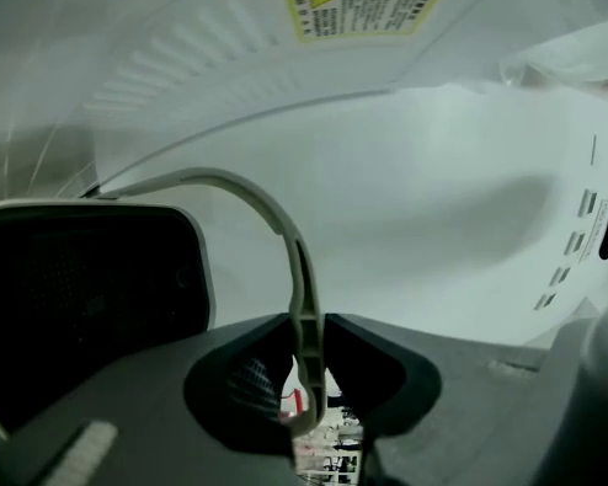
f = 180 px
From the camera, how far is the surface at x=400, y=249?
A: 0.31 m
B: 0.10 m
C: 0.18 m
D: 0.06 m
A
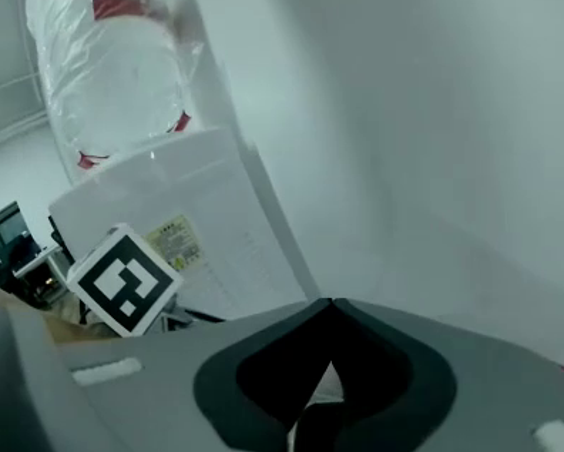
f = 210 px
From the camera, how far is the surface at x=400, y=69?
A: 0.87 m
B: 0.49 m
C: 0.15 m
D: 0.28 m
C
